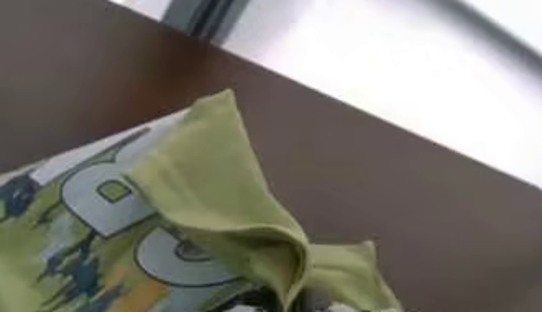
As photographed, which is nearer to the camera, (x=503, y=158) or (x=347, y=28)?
(x=347, y=28)

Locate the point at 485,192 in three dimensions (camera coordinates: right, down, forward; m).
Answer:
(0.292, 0.050, 0.736)

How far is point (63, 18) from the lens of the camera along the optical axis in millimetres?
481

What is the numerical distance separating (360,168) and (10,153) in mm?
362

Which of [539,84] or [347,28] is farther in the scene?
[539,84]

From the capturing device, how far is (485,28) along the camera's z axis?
0.903 m

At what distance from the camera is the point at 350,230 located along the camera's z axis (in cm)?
50.8

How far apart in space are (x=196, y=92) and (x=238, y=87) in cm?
6.3

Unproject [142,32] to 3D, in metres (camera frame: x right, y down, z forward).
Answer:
(-0.128, -0.122, 0.536)

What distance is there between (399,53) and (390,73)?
0.041m

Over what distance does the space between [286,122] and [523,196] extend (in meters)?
0.447

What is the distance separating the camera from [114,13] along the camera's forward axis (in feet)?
1.747

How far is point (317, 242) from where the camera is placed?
46.9 cm

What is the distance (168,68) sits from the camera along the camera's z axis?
1.707ft

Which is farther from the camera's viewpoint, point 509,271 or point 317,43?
point 317,43

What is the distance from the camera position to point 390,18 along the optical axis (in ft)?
2.835

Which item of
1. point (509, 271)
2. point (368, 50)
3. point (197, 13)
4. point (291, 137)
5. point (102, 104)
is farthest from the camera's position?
point (368, 50)

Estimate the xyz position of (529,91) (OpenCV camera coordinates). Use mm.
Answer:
(483, -121, 1012)

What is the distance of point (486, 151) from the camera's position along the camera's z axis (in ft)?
3.635

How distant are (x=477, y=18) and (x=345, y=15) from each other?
8.84 inches

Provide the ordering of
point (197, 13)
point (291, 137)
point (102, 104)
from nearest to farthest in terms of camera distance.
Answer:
point (102, 104) < point (291, 137) < point (197, 13)

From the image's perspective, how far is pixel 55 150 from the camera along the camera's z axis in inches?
14.74

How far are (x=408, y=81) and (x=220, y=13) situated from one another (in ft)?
1.211
